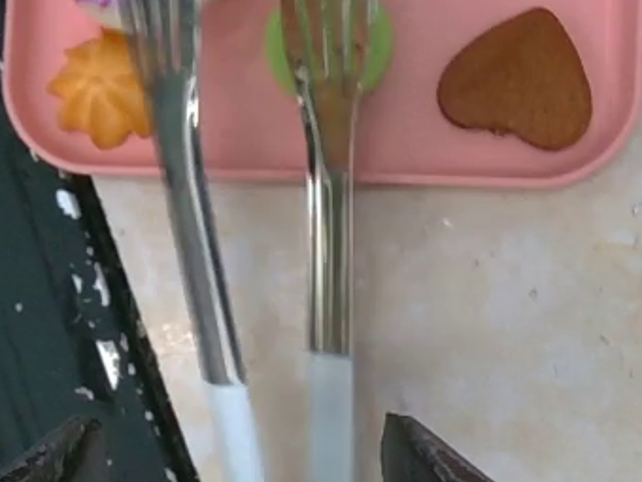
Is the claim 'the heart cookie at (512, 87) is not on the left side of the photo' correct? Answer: Yes
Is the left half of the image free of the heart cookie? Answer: Yes
